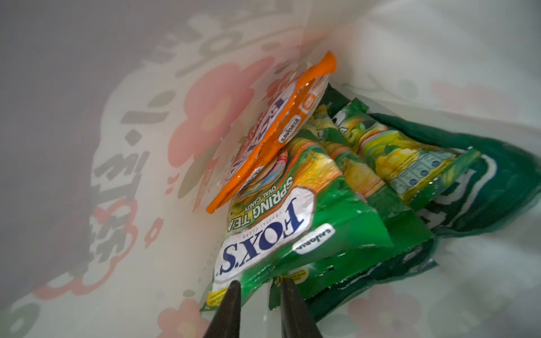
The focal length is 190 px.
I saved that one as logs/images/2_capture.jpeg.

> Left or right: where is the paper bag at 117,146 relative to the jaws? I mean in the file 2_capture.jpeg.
left
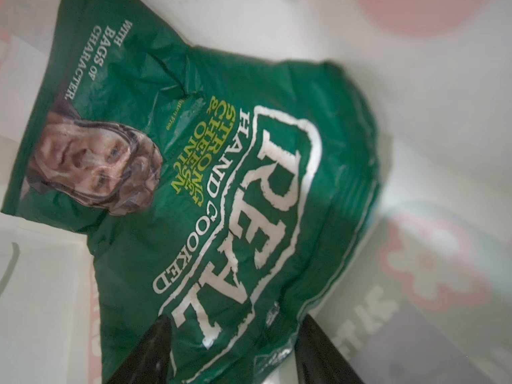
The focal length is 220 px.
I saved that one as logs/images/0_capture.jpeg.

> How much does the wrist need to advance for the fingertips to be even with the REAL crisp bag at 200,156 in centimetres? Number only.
6.2
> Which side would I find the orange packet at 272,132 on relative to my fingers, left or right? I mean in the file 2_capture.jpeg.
right
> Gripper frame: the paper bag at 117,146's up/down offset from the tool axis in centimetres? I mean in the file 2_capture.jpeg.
6.2 up
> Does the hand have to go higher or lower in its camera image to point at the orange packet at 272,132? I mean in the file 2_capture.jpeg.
up
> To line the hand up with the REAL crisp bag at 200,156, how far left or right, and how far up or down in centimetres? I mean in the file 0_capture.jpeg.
1.6 left, 5.0 up
